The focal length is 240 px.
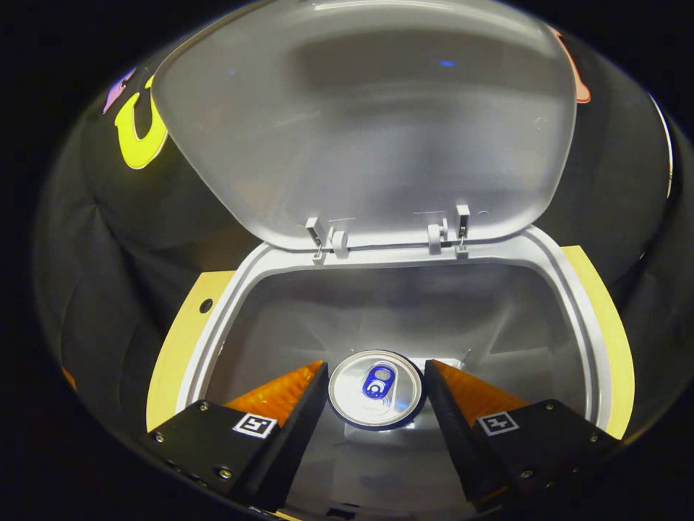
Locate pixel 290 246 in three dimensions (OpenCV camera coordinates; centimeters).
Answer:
(-3.9, -1.1, 15.5)

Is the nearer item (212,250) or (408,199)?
(408,199)

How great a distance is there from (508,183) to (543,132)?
35mm

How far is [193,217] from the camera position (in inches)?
17.50

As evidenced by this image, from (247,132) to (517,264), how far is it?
15.9 cm

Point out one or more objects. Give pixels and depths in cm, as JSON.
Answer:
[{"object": "raised lid", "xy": [368, 124], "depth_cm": 7.8}, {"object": "pop can", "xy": [377, 390], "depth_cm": 11.7}, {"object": "open bin", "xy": [564, 290], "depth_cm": 7.2}]

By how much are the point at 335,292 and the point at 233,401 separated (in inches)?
4.67

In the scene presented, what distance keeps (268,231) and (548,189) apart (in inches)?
6.62

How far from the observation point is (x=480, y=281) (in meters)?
0.129

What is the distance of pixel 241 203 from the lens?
0.130 meters

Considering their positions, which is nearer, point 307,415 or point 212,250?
point 307,415

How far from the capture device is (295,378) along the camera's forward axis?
11.8cm

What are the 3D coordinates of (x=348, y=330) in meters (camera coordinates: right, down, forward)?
(0.001, 0.083, 0.235)

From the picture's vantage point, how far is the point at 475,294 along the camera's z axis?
0.143 meters

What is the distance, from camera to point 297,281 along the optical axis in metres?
0.170

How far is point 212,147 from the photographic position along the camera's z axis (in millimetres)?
93

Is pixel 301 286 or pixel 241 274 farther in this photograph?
pixel 301 286

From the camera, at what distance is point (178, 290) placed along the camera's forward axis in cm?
71.5
